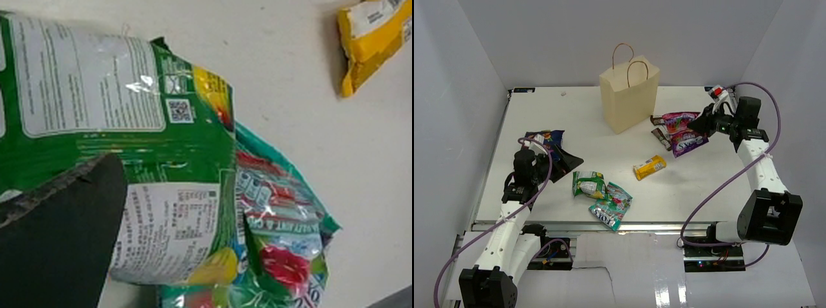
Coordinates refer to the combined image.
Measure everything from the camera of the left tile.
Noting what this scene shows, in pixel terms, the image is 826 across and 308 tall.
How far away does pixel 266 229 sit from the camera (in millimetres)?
334

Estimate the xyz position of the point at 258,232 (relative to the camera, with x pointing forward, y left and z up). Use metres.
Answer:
(0.330, -0.030, -0.043)

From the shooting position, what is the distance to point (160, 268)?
24.7cm

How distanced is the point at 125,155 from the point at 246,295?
5.25 inches

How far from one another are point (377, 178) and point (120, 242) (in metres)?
0.283

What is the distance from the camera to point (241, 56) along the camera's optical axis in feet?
1.132

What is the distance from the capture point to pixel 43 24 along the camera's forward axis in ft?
0.811

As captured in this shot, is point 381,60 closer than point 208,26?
No

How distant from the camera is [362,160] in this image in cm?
43.6

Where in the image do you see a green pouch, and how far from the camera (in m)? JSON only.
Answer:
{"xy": [61, 129], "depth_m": 0.232}

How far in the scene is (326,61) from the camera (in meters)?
0.398

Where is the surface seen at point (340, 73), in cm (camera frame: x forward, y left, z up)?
(40.9, -9.7, 5.8)

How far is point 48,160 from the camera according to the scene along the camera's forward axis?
0.747ft

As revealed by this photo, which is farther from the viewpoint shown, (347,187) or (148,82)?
(347,187)

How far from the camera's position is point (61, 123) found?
23.4cm

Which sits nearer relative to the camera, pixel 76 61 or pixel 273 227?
pixel 76 61

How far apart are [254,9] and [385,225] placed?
0.223m

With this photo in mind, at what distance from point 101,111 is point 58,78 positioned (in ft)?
0.069
